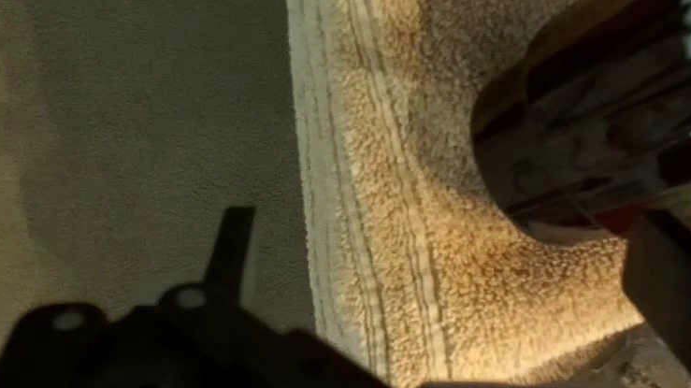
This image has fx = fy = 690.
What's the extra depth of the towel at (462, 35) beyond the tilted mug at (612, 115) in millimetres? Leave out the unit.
58
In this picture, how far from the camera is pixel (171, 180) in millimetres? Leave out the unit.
975
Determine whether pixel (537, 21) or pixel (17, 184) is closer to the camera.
pixel (537, 21)
